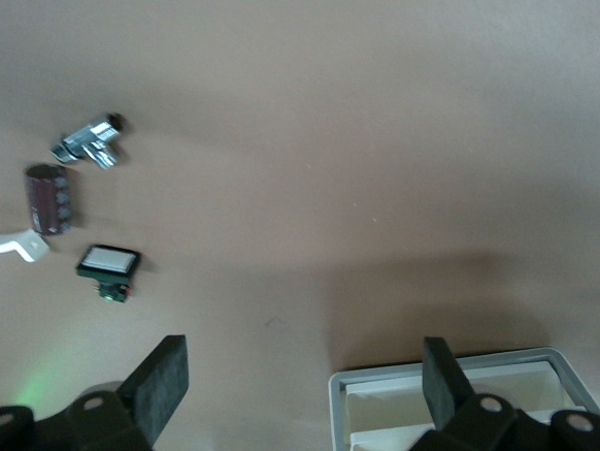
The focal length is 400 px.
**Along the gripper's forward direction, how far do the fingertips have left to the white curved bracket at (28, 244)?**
about 8.6 in

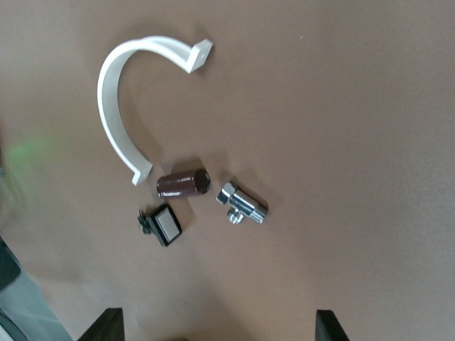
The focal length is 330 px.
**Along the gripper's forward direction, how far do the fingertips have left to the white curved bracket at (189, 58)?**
about 5.5 in

